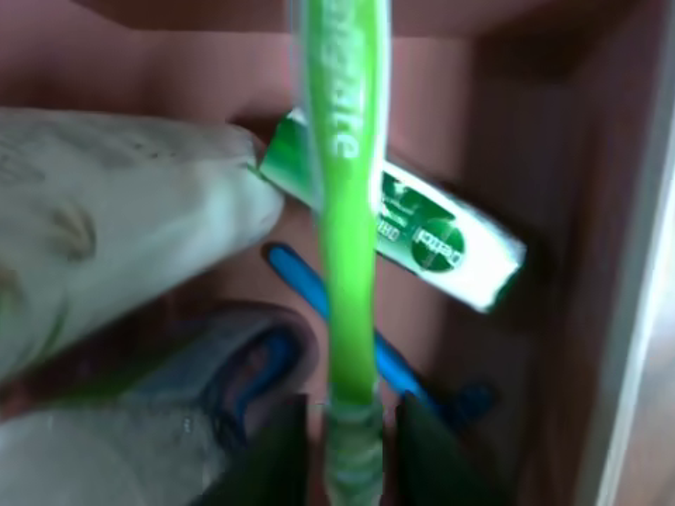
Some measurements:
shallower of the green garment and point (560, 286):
not in frame
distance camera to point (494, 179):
18.9 centimetres
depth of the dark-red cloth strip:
not in this picture
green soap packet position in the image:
(440, 242)
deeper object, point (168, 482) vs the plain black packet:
not in the image
